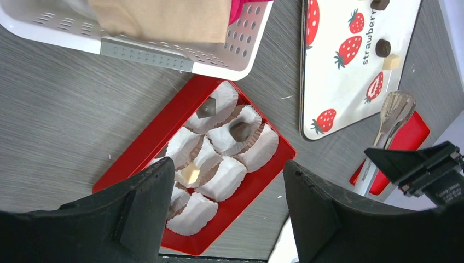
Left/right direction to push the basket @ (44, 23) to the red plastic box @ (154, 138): right.
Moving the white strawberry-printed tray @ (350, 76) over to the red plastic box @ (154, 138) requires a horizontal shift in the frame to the left.
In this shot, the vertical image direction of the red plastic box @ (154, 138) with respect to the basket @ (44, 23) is down.
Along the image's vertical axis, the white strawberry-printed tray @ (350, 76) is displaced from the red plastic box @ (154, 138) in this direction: up.
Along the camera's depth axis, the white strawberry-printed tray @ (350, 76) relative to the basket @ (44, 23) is farther.
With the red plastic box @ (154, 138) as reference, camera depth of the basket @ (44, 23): closer.
